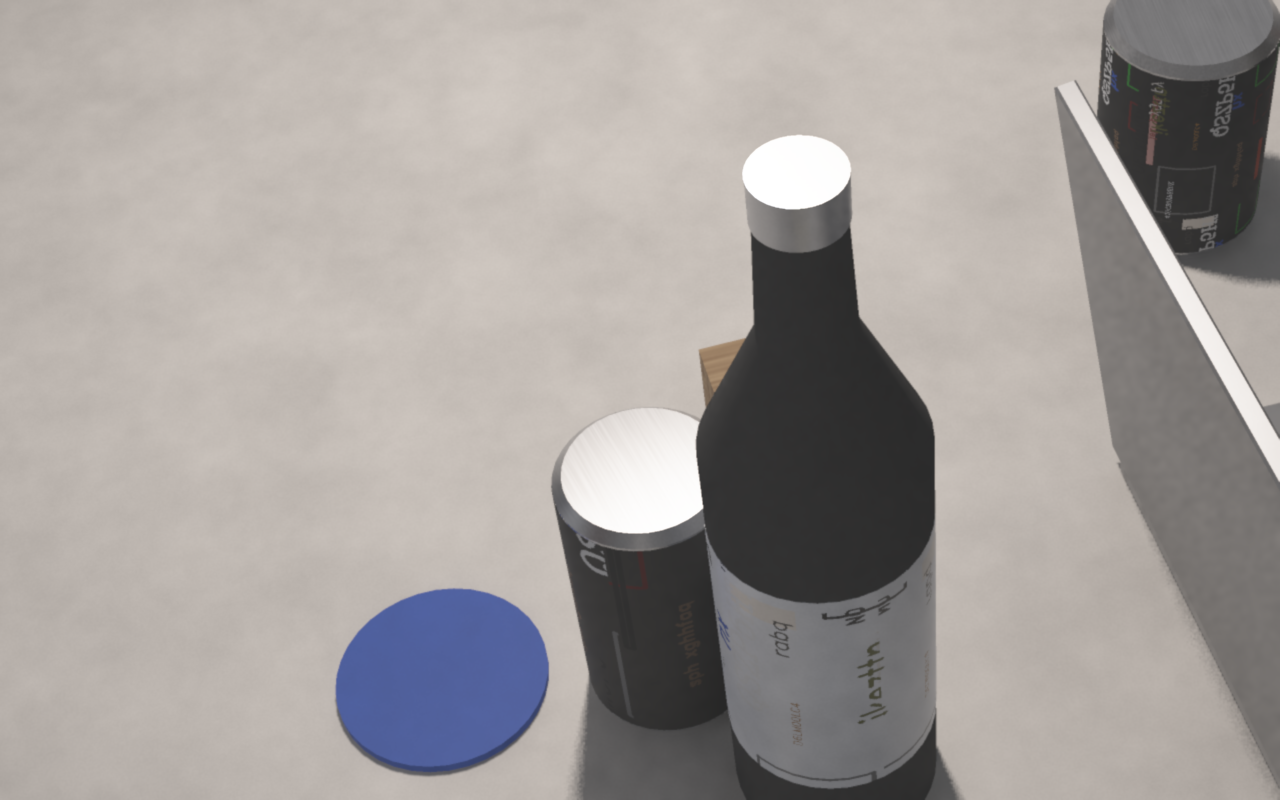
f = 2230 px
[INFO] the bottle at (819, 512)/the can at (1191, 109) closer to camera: the bottle
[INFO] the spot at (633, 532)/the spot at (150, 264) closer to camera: the spot at (633, 532)
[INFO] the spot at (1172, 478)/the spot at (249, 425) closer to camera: the spot at (1172, 478)
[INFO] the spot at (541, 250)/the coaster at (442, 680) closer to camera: the coaster at (442, 680)
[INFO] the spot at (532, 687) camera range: 87.7 centimeters
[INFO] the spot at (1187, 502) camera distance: 79.8 centimeters
